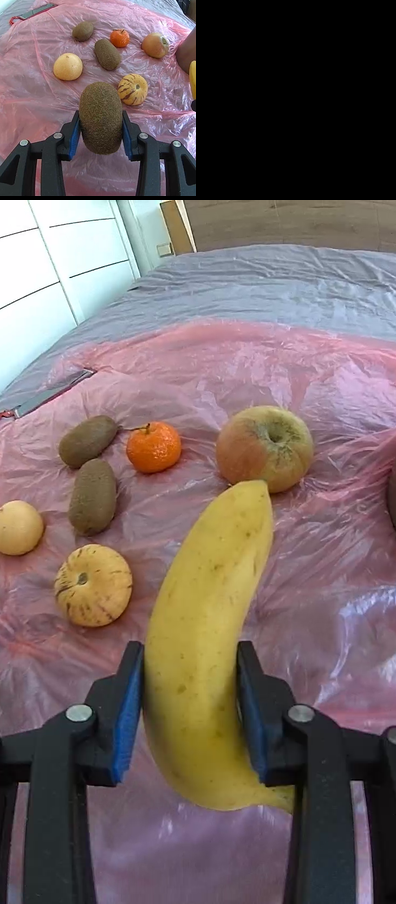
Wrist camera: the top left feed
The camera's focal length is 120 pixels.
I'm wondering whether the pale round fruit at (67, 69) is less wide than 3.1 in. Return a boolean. True
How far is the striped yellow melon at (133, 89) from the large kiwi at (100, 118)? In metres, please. Looks like 0.10 m.
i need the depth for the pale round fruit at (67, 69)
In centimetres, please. It's roughly 19 cm from the lens.
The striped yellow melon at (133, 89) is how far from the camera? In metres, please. 0.18 m, roughly.
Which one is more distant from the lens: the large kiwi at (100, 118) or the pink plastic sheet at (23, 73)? It would be the pink plastic sheet.
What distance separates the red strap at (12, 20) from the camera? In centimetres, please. Maybe 30 cm.
